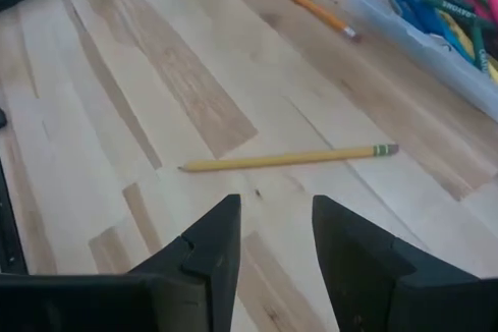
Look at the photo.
Compared with the jaws, the yellow pencil at (x=286, y=157) is off to the right.
Counting only the direction the gripper points, the yellow pencil at (x=286, y=157) is ahead of the jaw tips by 173 mm.
